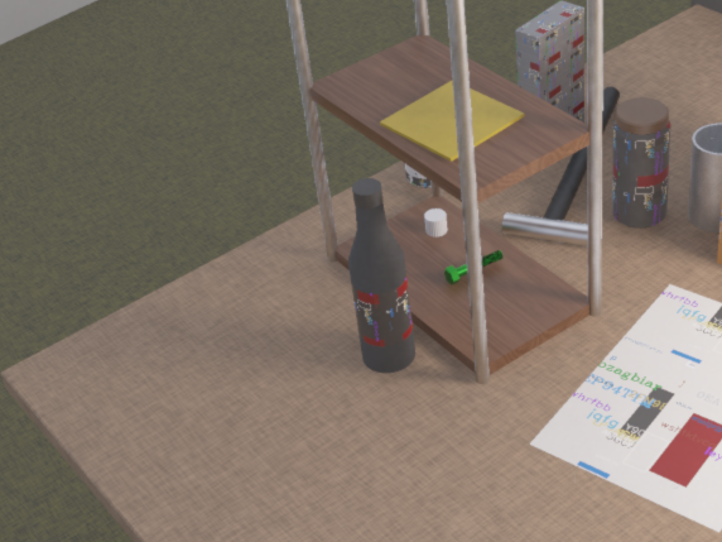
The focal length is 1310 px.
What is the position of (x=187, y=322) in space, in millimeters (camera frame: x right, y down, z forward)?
(-205, 61, 1546)

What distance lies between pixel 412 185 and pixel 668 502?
61.3 centimetres

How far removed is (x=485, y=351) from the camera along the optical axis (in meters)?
1.382

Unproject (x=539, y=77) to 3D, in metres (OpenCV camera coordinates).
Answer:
(0.228, -0.246, 1.662)

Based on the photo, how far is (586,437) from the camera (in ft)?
4.370

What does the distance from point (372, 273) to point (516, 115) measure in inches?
8.74

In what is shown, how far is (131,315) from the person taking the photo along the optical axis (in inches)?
61.75

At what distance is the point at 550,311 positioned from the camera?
1.465 metres

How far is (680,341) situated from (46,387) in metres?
0.712

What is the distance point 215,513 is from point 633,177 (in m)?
0.629

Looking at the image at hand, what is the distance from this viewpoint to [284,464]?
4.432ft

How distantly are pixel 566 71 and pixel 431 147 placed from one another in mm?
444

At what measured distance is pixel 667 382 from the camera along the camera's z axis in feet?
4.529

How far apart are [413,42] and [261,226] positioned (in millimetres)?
1266

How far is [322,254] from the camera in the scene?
5.312ft

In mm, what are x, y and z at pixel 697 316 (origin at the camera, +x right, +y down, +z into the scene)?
(376, 51, 1455)

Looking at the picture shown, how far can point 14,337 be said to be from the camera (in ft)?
8.327

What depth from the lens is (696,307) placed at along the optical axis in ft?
4.811

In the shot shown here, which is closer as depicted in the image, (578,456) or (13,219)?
(578,456)
